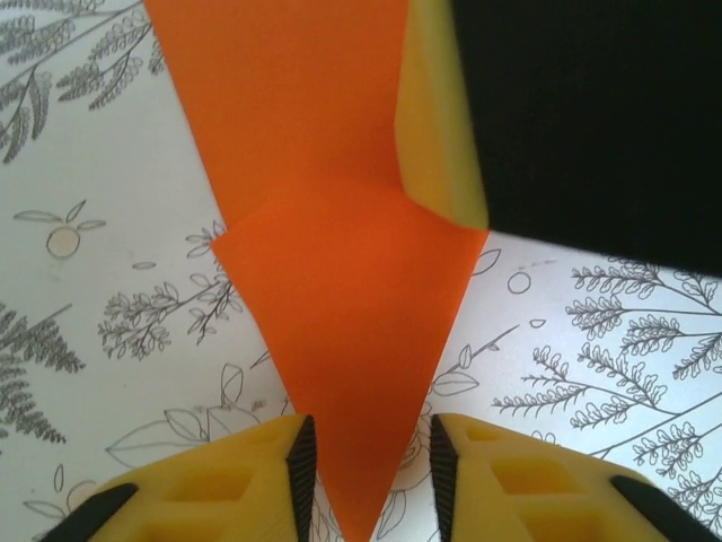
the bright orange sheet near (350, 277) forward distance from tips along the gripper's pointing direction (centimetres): 3
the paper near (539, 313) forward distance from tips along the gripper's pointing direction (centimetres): 3
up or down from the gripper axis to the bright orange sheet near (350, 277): up
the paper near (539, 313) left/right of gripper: right
